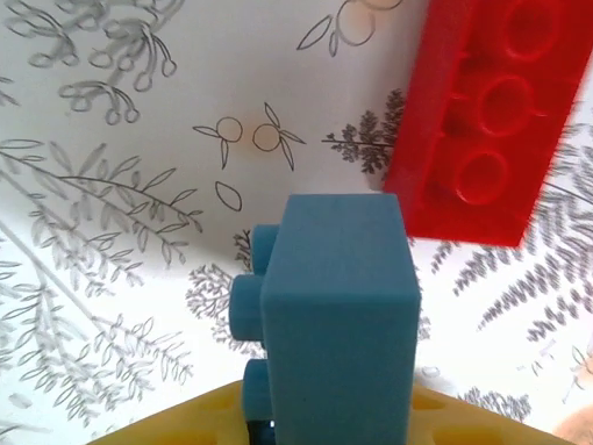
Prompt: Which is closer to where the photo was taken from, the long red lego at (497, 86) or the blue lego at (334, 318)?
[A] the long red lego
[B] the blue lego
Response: B

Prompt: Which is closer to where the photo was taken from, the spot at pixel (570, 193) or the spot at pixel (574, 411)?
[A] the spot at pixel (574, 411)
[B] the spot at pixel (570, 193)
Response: B

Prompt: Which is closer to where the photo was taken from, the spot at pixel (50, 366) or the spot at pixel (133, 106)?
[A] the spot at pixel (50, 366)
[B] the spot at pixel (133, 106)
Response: B

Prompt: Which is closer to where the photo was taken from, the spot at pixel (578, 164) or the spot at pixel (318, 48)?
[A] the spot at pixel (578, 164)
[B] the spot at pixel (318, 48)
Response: B

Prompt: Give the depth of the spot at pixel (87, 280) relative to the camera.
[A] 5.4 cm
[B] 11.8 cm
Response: B

